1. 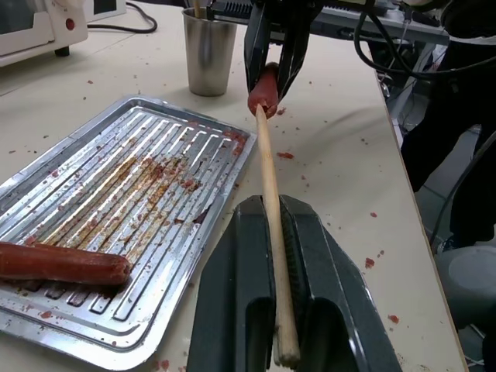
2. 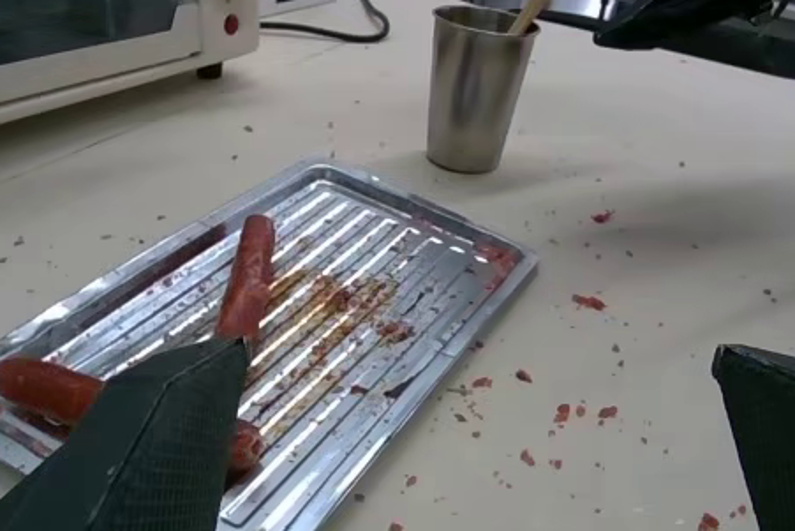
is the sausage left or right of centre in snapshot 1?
Left.
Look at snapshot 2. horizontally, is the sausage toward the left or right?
Left.
